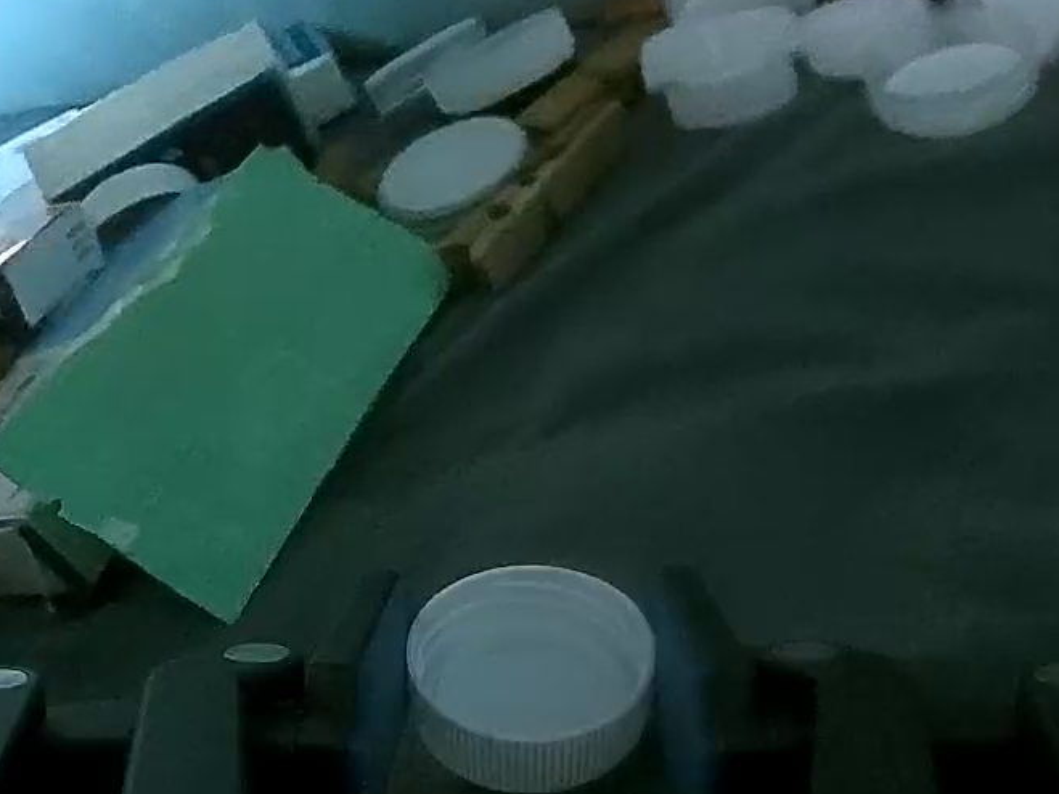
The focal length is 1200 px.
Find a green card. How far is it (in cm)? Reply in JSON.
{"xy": [209, 404], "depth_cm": 21.6}
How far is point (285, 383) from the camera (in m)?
0.226
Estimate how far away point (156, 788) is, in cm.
7.5
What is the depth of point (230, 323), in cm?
22.7
